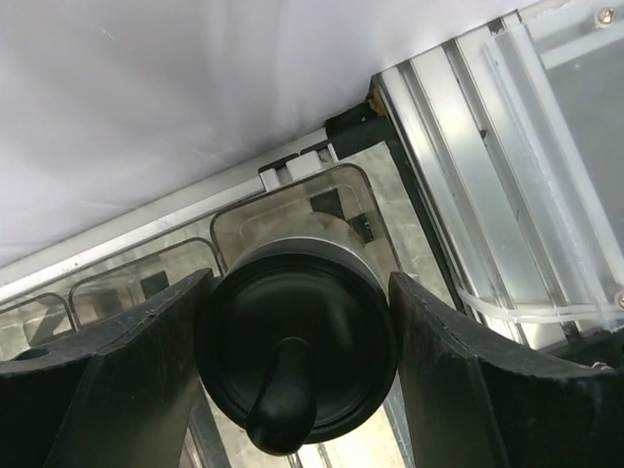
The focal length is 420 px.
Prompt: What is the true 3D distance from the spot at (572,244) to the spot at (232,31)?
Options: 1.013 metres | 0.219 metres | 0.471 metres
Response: 0.219 metres

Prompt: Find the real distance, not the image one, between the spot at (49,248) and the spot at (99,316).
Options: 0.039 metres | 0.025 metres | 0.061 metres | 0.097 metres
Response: 0.061 metres

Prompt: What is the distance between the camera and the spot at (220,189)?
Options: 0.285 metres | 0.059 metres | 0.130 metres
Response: 0.285 metres

